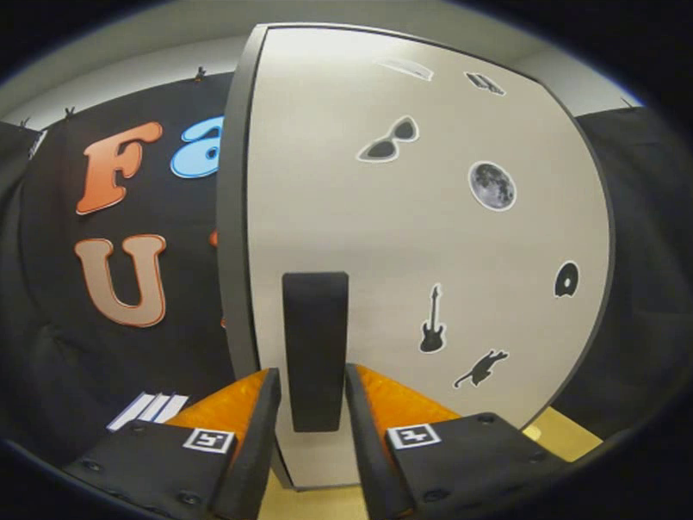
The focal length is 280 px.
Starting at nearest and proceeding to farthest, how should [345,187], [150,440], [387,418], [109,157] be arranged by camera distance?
[150,440], [387,418], [345,187], [109,157]

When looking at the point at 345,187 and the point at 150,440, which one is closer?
the point at 150,440

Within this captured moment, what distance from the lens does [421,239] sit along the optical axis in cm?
17.5

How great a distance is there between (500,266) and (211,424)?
0.209 metres

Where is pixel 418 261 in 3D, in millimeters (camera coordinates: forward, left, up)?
(177, -47, -1)

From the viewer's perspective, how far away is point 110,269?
2.109 ft

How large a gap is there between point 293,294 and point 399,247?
3.16 inches

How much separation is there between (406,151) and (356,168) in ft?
0.120

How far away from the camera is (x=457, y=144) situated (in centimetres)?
17.2

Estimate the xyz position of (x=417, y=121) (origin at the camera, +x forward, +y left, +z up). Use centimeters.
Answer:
(16.7, -5.2, 10.8)

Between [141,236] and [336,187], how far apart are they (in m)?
0.770

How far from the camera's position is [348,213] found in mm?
167

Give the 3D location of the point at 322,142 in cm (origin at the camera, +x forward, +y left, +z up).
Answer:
(16.0, 1.3, 8.4)

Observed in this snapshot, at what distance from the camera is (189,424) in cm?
7.4

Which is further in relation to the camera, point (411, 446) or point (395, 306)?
point (395, 306)

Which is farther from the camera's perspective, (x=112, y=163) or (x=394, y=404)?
(x=112, y=163)

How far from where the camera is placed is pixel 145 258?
26.25 inches

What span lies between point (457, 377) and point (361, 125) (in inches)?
8.84

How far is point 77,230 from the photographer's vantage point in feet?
2.020

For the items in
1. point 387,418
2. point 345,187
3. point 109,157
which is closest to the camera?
point 387,418

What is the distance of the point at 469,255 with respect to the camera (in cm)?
18.3

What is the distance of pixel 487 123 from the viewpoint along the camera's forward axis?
174mm

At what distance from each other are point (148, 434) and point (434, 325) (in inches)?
7.10
